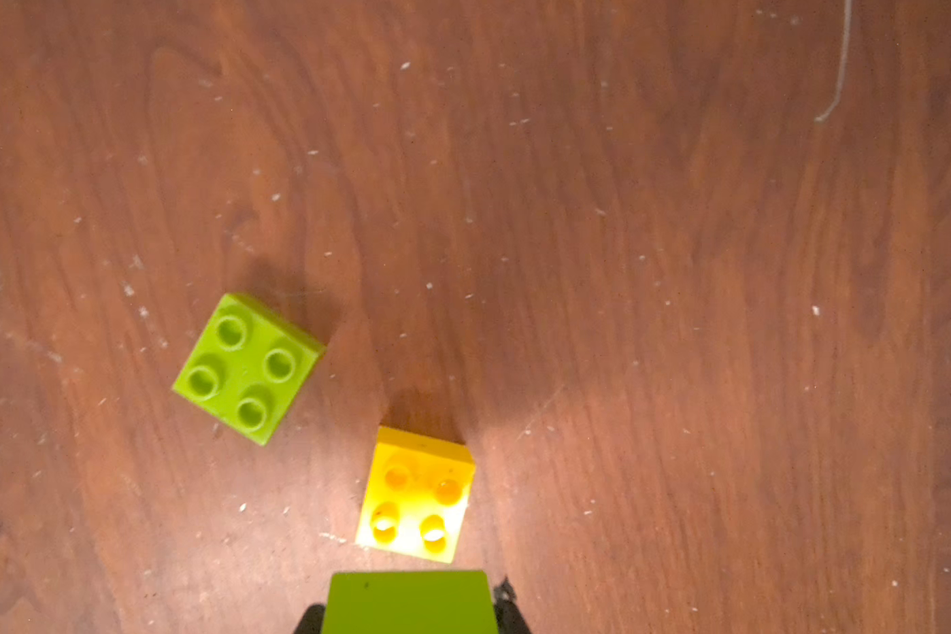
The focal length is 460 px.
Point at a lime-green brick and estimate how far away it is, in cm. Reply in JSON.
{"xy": [254, 357], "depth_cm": 13.4}
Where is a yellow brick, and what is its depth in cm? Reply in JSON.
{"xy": [422, 471], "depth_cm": 14.1}
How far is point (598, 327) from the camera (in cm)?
15.6
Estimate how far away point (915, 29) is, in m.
0.15
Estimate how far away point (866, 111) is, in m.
0.15
